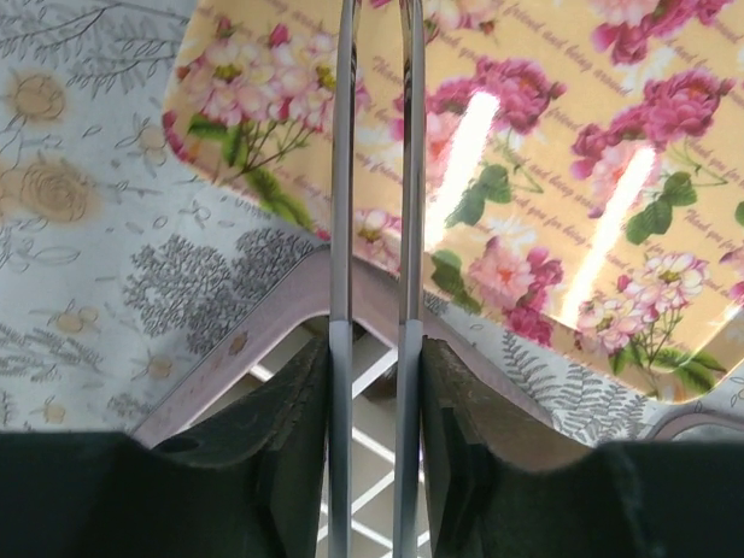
The distance from the fingertips to the floral tray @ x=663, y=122 is 16.1 centimetres.
